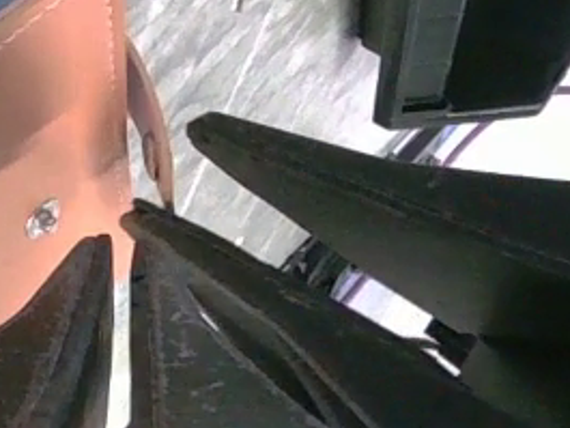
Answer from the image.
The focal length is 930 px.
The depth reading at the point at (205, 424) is 3.1 inches.
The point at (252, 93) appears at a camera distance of 12.8 inches.
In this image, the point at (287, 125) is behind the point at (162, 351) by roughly 11.2 inches.
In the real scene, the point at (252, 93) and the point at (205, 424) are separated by 10.0 inches, point to point.
